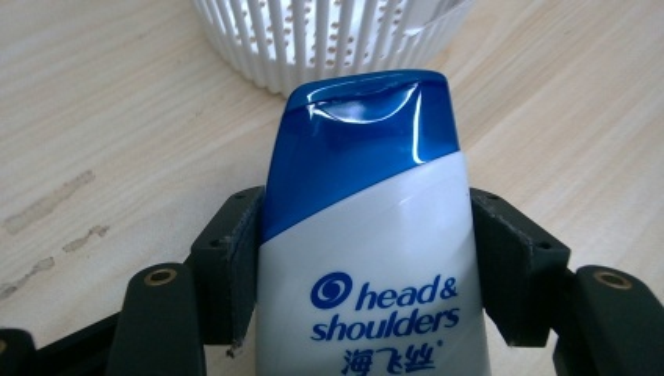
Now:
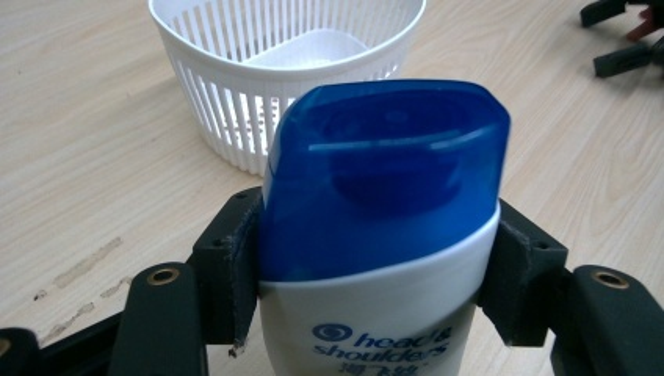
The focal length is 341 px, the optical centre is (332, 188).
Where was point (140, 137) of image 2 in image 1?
[123, 31]
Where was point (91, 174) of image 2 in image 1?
[56, 80]
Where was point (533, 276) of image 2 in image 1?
on the gripper
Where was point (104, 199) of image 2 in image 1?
[72, 116]
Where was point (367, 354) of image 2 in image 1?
moved
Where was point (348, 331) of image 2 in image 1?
moved
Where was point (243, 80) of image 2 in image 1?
out of view
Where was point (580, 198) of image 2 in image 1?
out of view
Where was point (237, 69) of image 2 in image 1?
out of view
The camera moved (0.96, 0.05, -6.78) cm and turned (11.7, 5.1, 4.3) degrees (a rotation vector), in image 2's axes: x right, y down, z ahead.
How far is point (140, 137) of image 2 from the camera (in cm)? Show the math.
Same point in image 1: (123, 31)
Lens distortion: small
With the camera's turn undone = (123, 31) rotated by (-11.7, -5.1, -4.3) degrees = (86, 119)
Shift in x = 86 - 140 = -54 px
Pixels from centre = 86 - 332 = -246 px
Depth = (focal length * move right - pixels from centre * move ahead) / shift = (341 * 0.96 - (-246) * (-6.78)) / (-54) = (327.36 - 1667.88) / (-54) = -1340.52 / (-54) = 24.8 cm
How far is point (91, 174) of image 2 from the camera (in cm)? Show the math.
Same point in image 1: (56, 80)
Lens distortion: small
With the camera's turn undone = (56, 80) rotated by (-11.7, -5.1, -4.3) degrees = (9, 170)
Shift in x = 9 - 91 = -82 px
Pixels from centre = 9 - 332 = -323 px
Depth = (focal length * move right - pixels from centre * move ahead) / shift = (341 * 0.96 - (-323) * (-6.78)) / (-82) = (327.36 - 2189.94) / (-82) = -1862.58 / (-82) = 22.7 cm
